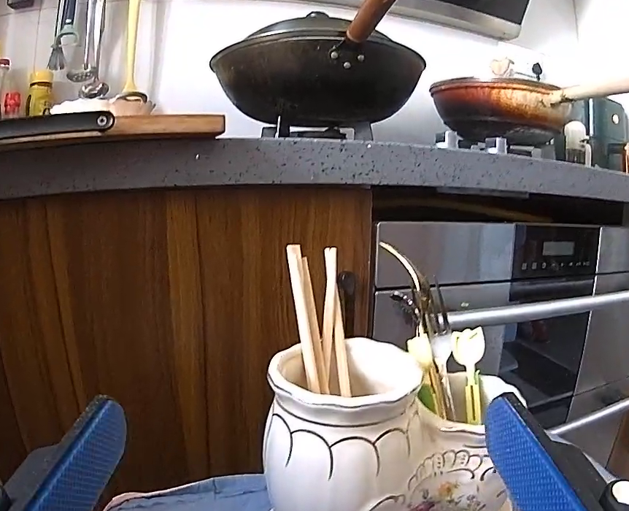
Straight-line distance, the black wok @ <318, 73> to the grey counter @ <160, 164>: 0.308 m.
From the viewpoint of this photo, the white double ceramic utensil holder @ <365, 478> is 0.206 m away.
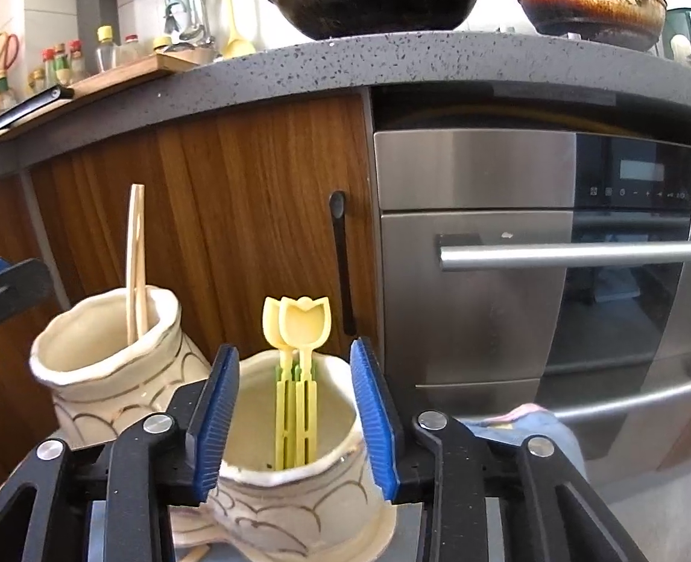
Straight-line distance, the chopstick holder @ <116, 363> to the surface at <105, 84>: 0.278 m.
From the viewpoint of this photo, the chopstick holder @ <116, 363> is 0.122 m away.
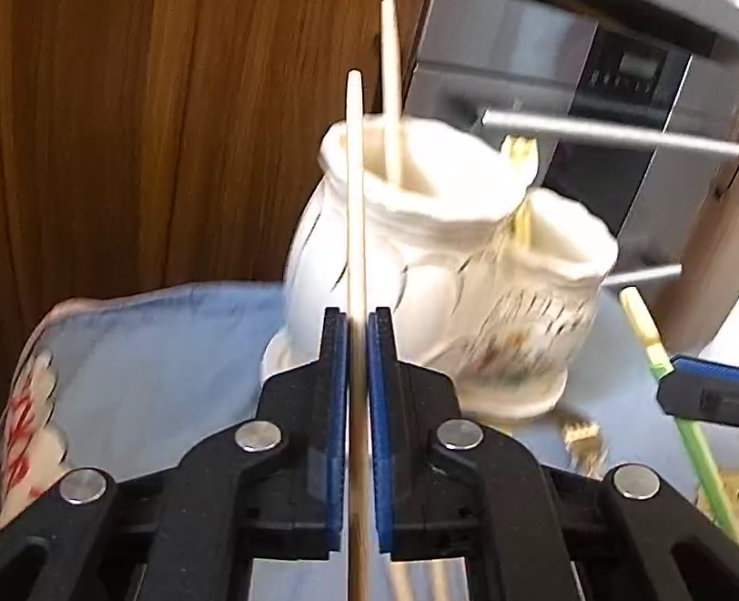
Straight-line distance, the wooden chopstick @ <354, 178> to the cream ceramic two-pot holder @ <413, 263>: 0.070 m.
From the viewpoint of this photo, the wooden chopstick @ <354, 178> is 0.142 m away.
